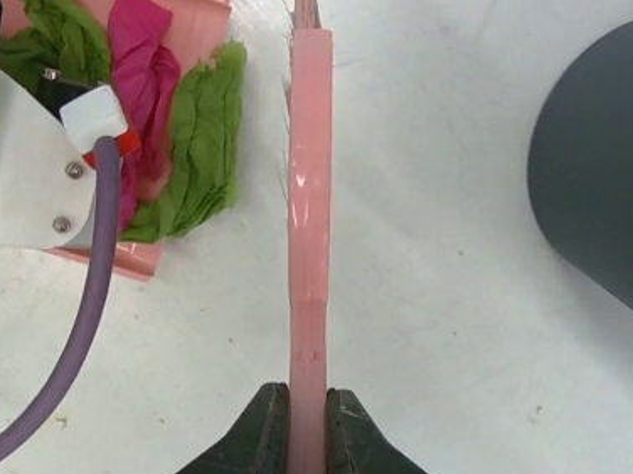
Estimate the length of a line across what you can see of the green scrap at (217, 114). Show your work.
Physical size ~ 10.3 cm
Edge pixels: (171, 236), (243, 46)
Size in pixels = sqrt((243 - 171)**2 + (236 - 46)**2) = 203 px
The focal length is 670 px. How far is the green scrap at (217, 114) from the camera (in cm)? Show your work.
Depth = focal length * physical size / size in pixels = 670 * 10.3 / 203 = 34.0 cm
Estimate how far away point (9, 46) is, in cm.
30.2
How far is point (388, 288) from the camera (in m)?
0.41
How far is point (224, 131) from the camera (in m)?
0.33
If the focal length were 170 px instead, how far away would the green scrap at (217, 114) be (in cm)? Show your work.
Depth = focal length * physical size / size in pixels = 170 * 10.3 / 203 = 8.6 cm
